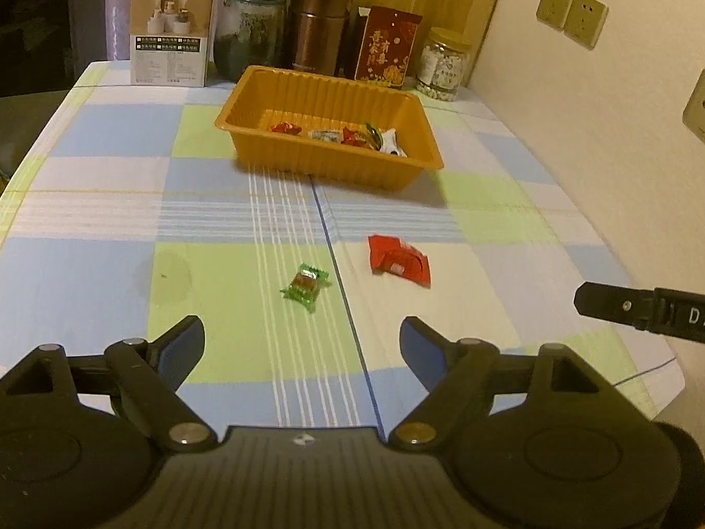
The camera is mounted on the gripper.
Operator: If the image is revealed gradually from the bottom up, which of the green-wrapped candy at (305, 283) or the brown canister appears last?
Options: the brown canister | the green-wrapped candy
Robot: the brown canister
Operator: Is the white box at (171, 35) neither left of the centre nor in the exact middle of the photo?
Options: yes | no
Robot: no
